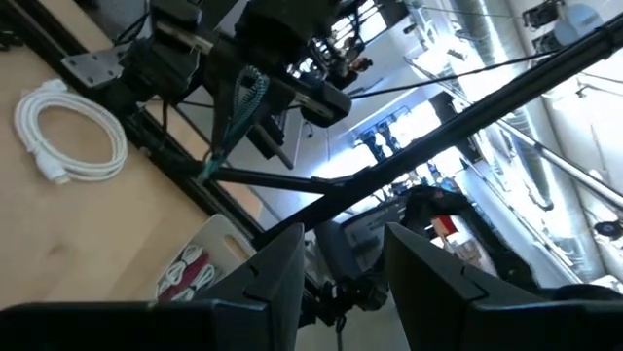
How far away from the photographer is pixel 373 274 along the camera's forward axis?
2.417 ft

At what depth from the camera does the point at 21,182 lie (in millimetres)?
346

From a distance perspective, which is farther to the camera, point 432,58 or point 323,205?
point 432,58

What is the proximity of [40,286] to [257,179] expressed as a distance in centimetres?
32.0

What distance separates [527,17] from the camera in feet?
10.362

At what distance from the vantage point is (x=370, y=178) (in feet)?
1.831

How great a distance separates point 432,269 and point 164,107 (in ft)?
1.887

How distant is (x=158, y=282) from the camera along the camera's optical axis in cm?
37.0

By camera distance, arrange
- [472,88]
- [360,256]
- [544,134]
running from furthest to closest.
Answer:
[472,88]
[544,134]
[360,256]

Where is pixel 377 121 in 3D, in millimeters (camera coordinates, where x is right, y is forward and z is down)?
(929, 4643, -843)

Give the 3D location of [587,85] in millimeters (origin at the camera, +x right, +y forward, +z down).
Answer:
(2886, 3292, -985)

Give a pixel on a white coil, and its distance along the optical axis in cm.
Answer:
[67, 141], 42.0 cm

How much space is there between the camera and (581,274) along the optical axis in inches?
169.46

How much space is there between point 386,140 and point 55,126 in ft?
14.748

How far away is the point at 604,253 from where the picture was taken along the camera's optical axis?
4111mm

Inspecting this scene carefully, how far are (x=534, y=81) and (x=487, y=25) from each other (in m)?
4.122

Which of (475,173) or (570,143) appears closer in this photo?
(570,143)

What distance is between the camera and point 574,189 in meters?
4.042
